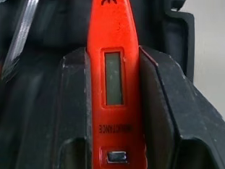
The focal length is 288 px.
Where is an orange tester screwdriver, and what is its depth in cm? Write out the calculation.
Pixel: (108, 48)
Endpoints: (87, 54), (138, 52)
Apparent size = √((138 − 87)² + (54 − 52)²) = 51 px
Real size ≈ 1.5 cm
Depth = focal length × real size ÷ apparent size = 288 × 1.5 ÷ 51 = 8.5 cm
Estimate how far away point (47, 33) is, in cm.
16.8
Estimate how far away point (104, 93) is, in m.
0.082
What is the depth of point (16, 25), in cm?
16.8
